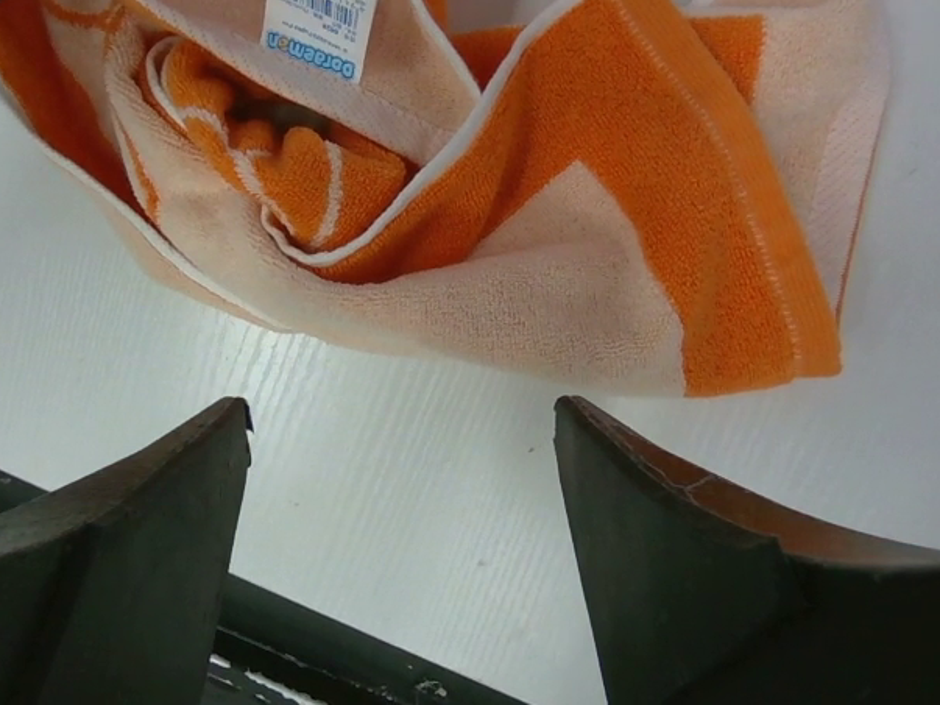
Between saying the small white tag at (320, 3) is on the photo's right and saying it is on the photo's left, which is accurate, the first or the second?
The second.
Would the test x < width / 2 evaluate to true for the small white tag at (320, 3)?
Yes.
